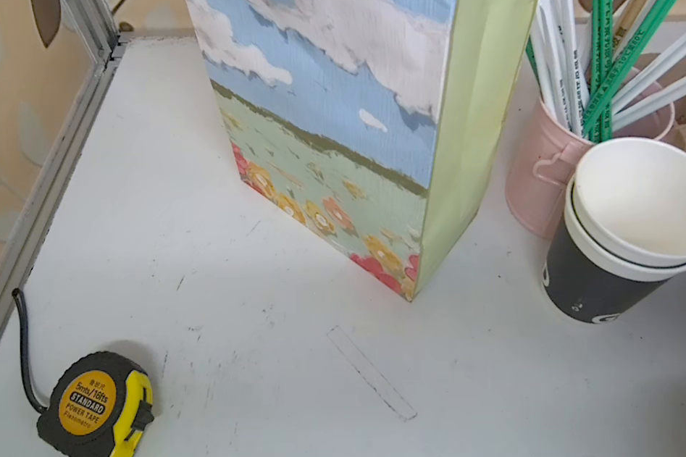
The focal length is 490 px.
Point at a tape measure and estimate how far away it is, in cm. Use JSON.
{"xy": [98, 416], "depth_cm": 34.0}
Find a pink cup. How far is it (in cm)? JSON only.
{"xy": [552, 150], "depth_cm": 36.8}
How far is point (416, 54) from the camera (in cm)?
23.0
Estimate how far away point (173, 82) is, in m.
0.587
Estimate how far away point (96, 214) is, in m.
0.484
